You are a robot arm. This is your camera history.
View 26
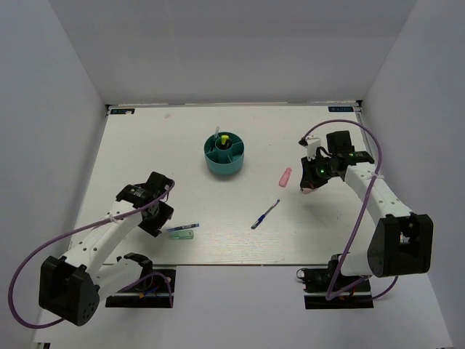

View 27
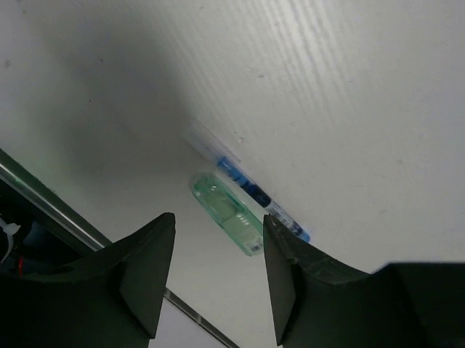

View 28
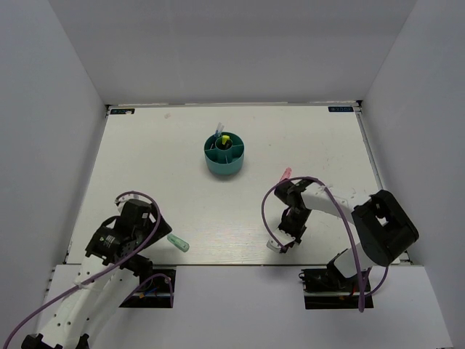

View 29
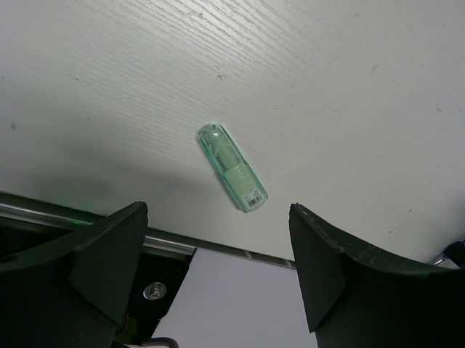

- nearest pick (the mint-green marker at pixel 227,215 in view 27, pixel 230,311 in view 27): The mint-green marker at pixel 227,215 in view 27.
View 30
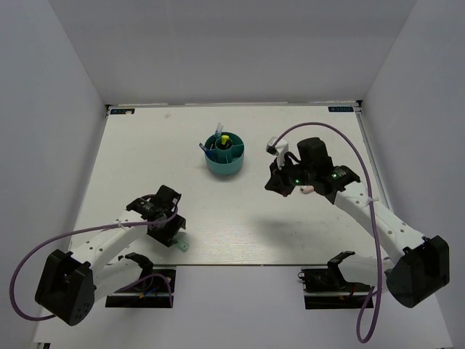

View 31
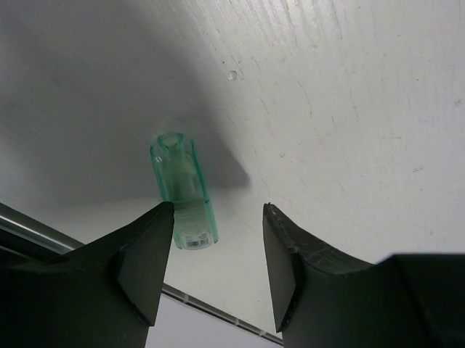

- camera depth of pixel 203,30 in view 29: 19.5cm.
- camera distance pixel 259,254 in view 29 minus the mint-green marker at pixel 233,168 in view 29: 6.1cm.
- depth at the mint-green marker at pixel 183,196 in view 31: 14.5cm.
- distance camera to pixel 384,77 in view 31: 13.2cm.
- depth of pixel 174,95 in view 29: 20.5cm.
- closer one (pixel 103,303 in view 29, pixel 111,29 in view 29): Pixel 103,303 in view 29.
